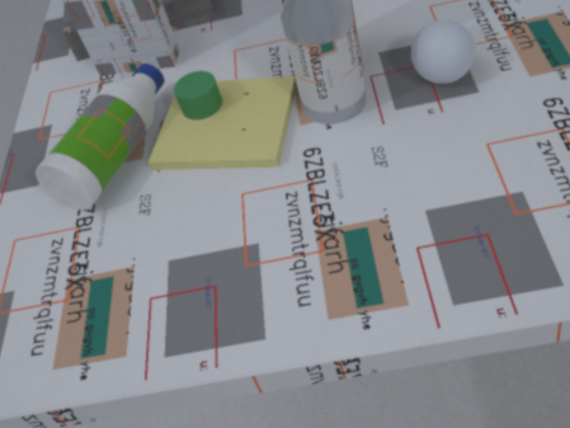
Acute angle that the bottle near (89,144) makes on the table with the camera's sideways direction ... 67°
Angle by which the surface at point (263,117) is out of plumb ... 90°
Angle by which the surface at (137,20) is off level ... 90°
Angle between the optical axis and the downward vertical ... 42°
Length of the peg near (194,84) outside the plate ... 27 millimetres
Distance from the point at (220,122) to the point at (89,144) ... 122 millimetres
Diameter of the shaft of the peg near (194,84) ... 41 millimetres
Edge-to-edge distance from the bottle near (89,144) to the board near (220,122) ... 10 millimetres
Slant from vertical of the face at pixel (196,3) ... 0°
